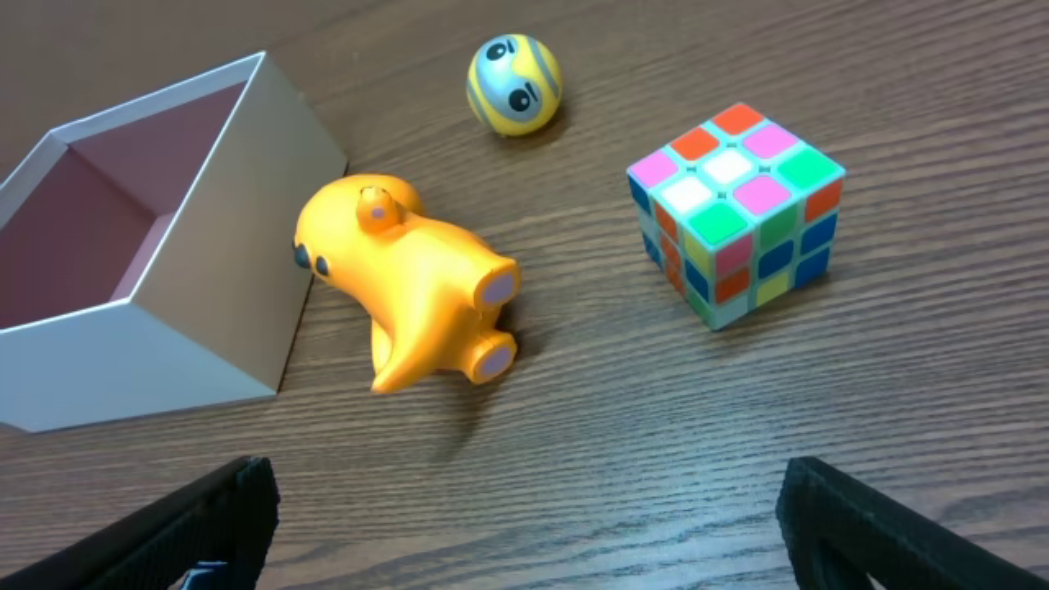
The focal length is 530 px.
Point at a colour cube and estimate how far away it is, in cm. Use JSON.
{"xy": [738, 187], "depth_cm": 18.9}
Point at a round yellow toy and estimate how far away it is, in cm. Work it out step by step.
Location: (515, 89)
Endpoints: (514, 35), (514, 135)
Apparent size = 135 - 35 = 100 px
Actual size: about 5.5 cm
Distance from the camera = focal length * actual size / apparent size = 530 * 5.5 / 100 = 29.1 cm
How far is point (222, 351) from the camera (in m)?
0.256
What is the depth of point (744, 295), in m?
0.207
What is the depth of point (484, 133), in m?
0.358
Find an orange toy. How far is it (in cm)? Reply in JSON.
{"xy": [420, 271], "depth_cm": 21.5}
